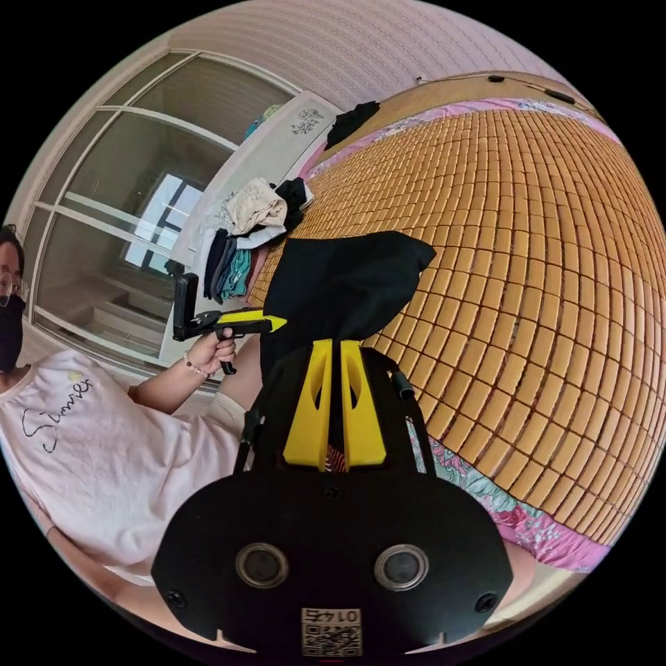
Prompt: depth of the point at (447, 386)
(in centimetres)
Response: 22.0 centimetres or so.

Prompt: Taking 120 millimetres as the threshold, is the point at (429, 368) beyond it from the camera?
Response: yes

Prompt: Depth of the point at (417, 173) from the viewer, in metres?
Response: It's about 0.365 metres away.

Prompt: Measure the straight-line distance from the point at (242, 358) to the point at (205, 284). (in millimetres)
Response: Close to 601 millimetres.

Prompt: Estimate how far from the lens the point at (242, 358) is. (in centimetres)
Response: The depth is 57.9 centimetres.

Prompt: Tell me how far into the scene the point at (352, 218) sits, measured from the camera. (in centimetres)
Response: Close to 50.4 centimetres.

